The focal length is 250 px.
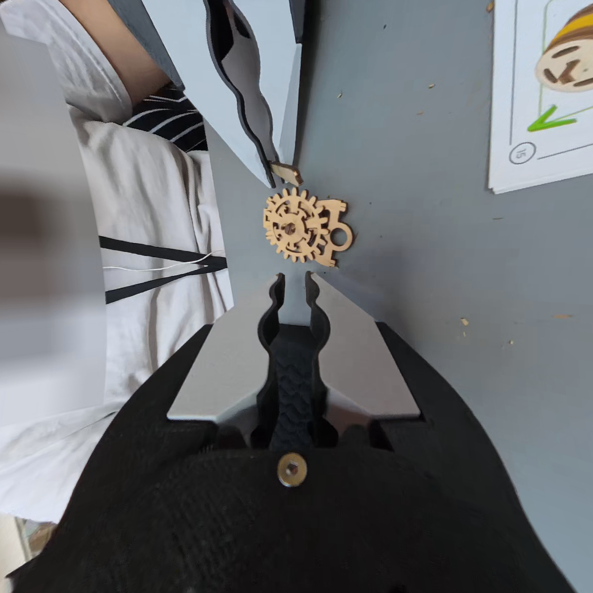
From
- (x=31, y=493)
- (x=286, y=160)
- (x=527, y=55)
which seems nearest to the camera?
(x=527, y=55)

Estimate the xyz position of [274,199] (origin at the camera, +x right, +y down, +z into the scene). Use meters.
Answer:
(-0.014, -0.060, 0.156)

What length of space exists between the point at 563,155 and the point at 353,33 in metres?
0.110

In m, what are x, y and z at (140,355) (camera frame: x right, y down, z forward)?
(-0.194, 0.073, 0.310)

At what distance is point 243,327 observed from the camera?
0.306 feet

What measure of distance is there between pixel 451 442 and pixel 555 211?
80mm

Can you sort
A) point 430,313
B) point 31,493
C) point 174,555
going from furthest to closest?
point 31,493, point 430,313, point 174,555

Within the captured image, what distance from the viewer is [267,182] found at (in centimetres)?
15.9

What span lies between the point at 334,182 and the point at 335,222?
26 mm

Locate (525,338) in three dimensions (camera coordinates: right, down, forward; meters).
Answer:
(0.084, 0.015, 0.091)

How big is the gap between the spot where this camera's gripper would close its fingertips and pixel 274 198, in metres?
0.050

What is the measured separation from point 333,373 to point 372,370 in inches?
0.48

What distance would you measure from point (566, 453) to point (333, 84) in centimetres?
19.1

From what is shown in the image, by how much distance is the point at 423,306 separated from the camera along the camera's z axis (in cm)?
11.7

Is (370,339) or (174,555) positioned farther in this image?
(370,339)

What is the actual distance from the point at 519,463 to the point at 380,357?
79mm

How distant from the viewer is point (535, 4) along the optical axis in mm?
75

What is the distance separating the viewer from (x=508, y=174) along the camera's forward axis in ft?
0.281

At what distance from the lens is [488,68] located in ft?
0.282

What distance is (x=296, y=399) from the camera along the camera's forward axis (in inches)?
7.22

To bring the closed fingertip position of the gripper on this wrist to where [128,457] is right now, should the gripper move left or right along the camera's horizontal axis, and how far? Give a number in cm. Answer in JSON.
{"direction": "left", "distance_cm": 3.6}

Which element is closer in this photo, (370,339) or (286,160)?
(370,339)

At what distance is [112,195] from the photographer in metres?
0.287

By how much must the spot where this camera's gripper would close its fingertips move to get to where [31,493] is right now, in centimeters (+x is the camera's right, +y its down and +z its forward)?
(-25.2, 20.2, 8.5)

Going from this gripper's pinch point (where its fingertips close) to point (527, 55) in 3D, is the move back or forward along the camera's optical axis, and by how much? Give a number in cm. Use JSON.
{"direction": "back", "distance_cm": 7.5}

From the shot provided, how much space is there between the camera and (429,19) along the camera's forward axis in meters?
0.096
